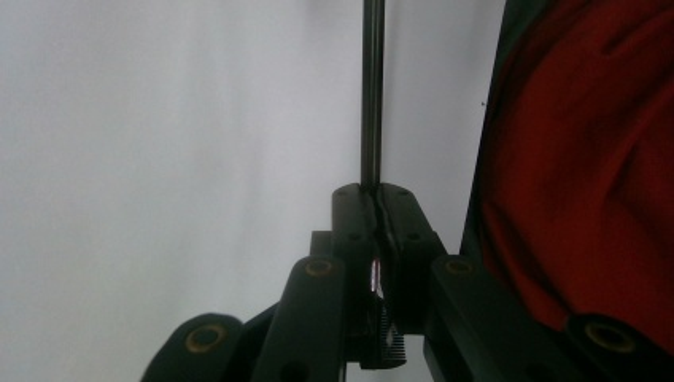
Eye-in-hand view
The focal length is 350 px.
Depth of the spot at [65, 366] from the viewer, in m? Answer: 0.169 meters.
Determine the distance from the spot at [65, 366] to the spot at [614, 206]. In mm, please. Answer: 322 millimeters.
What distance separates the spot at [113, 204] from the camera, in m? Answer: 0.174 meters.
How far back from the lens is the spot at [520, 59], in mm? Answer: 261 millimeters.
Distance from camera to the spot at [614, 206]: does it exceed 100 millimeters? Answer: Yes.
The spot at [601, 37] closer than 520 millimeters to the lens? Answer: Yes.
